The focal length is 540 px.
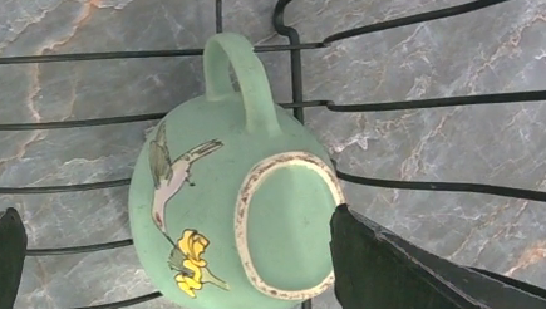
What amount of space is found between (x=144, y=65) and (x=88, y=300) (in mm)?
114

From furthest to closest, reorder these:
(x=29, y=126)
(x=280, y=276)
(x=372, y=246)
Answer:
(x=29, y=126)
(x=280, y=276)
(x=372, y=246)

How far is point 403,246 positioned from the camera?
0.116 m

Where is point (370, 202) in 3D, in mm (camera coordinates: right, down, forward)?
(49, 25, 292)

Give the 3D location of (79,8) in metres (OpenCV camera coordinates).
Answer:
(-0.088, -0.067, 0.237)

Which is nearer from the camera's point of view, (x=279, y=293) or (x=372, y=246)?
(x=372, y=246)

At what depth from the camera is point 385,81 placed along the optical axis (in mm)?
291

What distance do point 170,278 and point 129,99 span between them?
0.296 feet

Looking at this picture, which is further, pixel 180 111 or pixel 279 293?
pixel 180 111

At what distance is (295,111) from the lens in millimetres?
269

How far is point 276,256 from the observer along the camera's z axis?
0.179 meters

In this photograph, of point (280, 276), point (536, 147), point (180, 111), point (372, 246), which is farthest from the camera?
point (536, 147)

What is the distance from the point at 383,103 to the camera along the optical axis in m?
0.291

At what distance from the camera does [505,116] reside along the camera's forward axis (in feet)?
1.034

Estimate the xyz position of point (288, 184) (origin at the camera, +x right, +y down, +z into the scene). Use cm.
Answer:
(0.4, 1.0, 17.9)

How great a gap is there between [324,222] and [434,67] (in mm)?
148

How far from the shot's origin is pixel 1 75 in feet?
0.746

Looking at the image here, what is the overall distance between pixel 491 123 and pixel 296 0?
126 mm

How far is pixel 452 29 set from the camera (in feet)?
0.989

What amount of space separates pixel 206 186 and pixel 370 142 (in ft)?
0.434

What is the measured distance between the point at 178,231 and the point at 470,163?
18.4 centimetres

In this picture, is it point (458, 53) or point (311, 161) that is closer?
point (311, 161)

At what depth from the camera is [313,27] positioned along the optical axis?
0.276m
